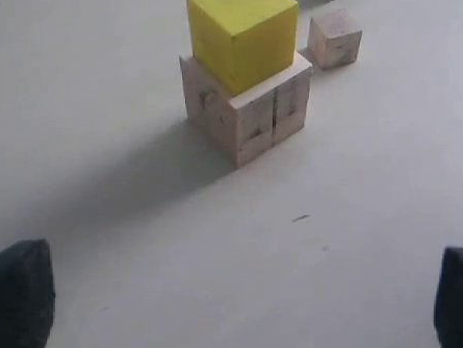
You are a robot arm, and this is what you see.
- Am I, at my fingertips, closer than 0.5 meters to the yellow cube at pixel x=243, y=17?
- yes
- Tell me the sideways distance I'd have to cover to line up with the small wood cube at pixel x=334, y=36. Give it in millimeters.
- Around 85 millimeters right.
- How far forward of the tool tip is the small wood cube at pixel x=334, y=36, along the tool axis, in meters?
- Close to 0.401 meters.
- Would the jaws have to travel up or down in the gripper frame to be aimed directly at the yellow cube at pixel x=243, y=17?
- You'd move up.
